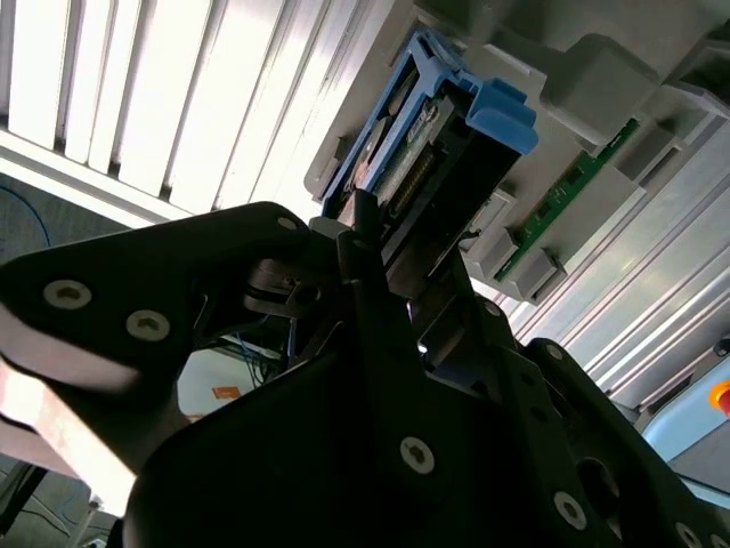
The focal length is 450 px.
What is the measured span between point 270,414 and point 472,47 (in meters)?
0.266

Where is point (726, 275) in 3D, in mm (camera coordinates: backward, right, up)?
(-354, 288, -3)

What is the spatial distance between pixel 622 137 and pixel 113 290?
292 mm

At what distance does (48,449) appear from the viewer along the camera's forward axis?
0.077 meters

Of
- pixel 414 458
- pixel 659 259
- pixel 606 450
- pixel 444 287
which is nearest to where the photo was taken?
pixel 414 458

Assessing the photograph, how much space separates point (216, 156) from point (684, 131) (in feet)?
1.034

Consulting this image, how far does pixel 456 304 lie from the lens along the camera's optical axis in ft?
0.425

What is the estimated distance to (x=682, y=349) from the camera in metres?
0.396

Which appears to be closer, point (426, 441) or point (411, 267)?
point (426, 441)

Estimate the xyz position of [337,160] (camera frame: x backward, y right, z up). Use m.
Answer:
(-0.307, -0.018, 0.076)

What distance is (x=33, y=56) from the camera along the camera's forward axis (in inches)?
11.50

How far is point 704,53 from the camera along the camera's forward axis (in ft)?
0.840

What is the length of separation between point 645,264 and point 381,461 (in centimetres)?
36.5

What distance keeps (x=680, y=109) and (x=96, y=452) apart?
1.133ft

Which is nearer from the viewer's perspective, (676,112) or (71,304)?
(71,304)

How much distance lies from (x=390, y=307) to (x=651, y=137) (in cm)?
27.7

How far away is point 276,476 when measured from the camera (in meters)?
0.061

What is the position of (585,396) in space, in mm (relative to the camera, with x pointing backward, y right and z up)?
(-108, 53, -30)

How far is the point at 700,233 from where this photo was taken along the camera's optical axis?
335mm

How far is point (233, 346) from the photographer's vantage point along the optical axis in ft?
4.365

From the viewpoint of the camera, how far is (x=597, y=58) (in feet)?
0.487

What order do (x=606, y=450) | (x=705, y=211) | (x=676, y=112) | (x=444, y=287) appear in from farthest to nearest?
(x=705, y=211)
(x=676, y=112)
(x=444, y=287)
(x=606, y=450)

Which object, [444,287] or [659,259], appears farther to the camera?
[659,259]
